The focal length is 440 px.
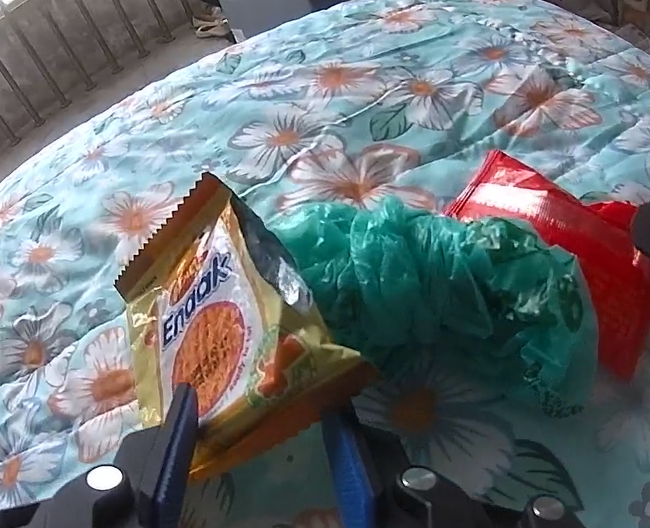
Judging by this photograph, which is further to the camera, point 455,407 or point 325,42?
point 325,42

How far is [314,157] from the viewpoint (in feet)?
0.77

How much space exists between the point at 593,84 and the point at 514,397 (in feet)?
0.76

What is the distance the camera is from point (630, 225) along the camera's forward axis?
0.448 ft

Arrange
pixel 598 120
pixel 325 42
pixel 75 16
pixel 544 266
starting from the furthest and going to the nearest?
pixel 75 16 → pixel 325 42 → pixel 598 120 → pixel 544 266

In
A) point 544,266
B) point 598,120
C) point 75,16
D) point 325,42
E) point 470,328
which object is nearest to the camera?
point 544,266

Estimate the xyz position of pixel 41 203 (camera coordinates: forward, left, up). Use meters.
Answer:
(0.276, 0.208, 0.048)

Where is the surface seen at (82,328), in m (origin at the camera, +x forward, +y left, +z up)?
(0.192, 0.118, -0.031)

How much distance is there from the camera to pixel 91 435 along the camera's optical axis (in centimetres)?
15.2

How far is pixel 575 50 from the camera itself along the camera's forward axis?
0.28m

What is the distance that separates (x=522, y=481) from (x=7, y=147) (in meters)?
2.21

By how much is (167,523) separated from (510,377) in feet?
0.35

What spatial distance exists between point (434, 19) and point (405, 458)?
1.137ft

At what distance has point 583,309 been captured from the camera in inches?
4.16

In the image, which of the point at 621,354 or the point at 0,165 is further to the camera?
the point at 0,165

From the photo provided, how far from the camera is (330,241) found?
14.0 cm

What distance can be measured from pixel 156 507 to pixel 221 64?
0.36 m

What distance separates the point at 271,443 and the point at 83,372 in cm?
11.4

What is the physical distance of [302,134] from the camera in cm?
24.9

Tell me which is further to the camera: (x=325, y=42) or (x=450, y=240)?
(x=325, y=42)

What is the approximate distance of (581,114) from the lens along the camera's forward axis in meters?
0.22

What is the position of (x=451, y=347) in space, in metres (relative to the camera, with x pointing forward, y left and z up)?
(0.150, -0.045, -0.029)

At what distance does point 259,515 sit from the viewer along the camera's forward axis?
127 mm
